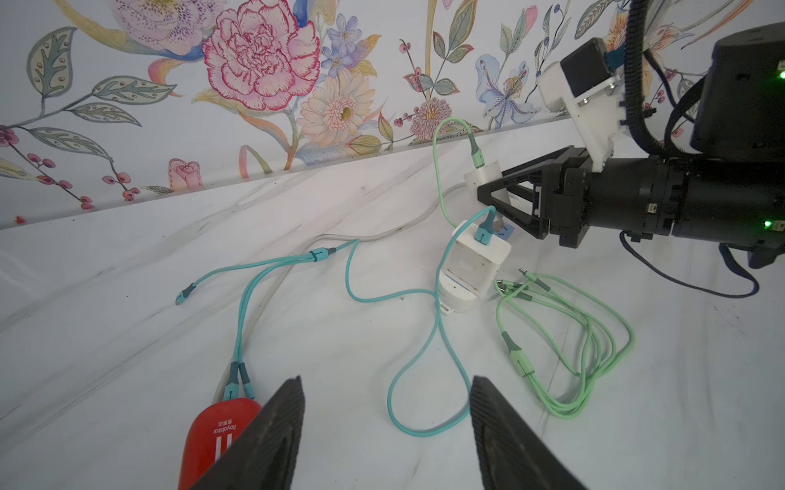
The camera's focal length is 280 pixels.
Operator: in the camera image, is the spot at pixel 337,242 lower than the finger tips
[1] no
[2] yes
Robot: 1
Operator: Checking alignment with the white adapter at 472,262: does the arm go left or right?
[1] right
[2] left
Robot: 1
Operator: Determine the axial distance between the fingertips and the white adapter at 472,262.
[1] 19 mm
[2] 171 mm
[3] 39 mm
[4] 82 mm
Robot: 2
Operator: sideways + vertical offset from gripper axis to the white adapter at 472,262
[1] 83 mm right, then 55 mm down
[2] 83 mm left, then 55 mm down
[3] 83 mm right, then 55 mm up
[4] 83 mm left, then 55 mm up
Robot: 1
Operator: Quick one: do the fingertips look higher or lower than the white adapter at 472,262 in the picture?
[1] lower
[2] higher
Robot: 1
